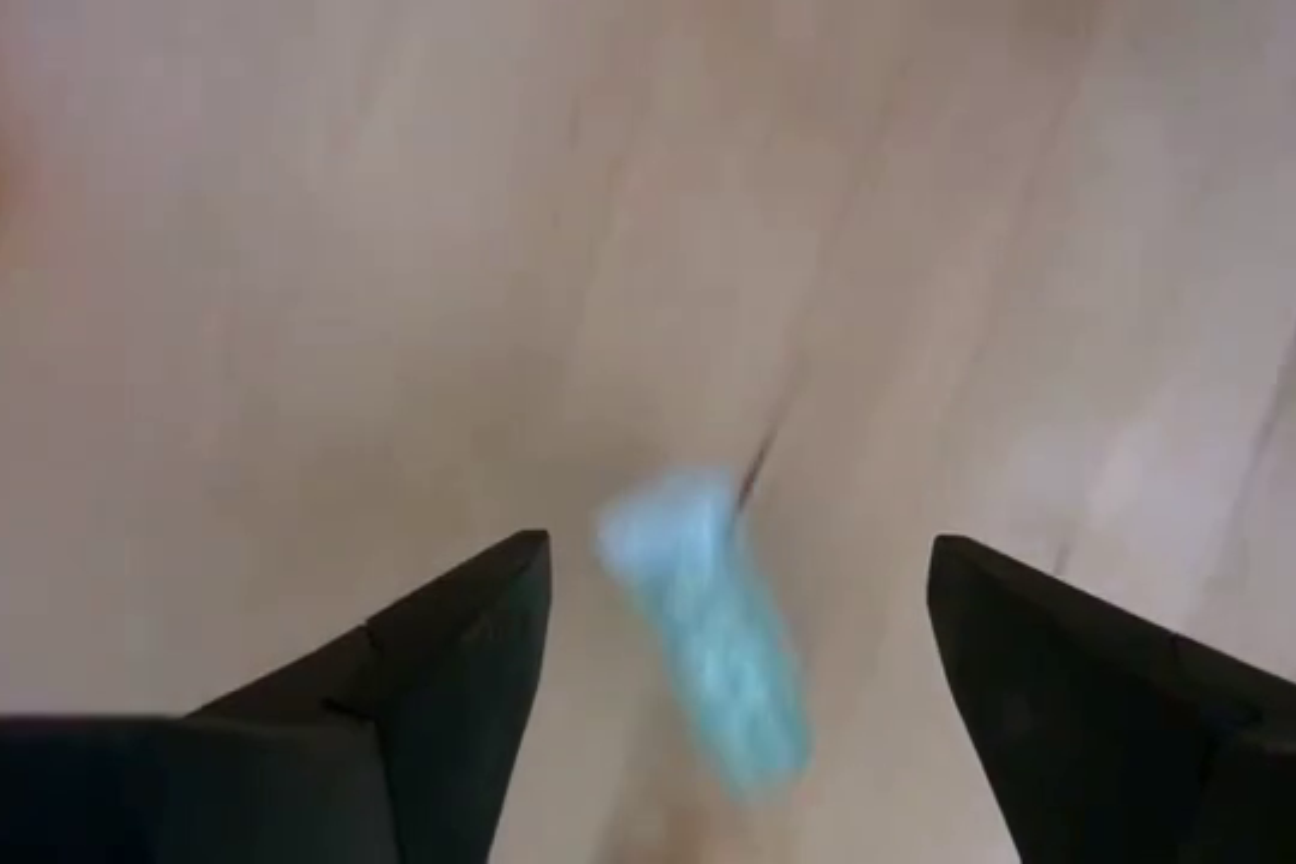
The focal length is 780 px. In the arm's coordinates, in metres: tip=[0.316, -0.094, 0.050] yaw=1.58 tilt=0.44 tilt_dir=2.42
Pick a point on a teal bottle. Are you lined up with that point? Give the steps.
Teal bottle: pixel (711, 630)
Spot straight below the gripper: (637, 525)
Gap right in the image ≈ 0.017 m
Gap up in the image ≈ -0.023 m
Image right, in the arm's axes = (cos(yaw), sin(yaw)) = (cos(1.58), sin(1.58)) = (-0.009, 1.000)
Image up, in the arm's axes = (-sin(yaw), cos(yaw)) = (-1.000, -0.009)
Move = gap right × image right + gap up × image up = 0.017 × (-0.009, 1.000) + (-0.023) × (-1.000, -0.009) = (0.023, 0.017) m
Target = tip + move = (0.316, -0.094) + (0.023, 0.017) = (0.339, -0.077) m
Distance to move = √(0.023² + 0.017²) = 0.029 m
Lined up (within 0.02 m)? 0.029 ≥ 0.02, so no
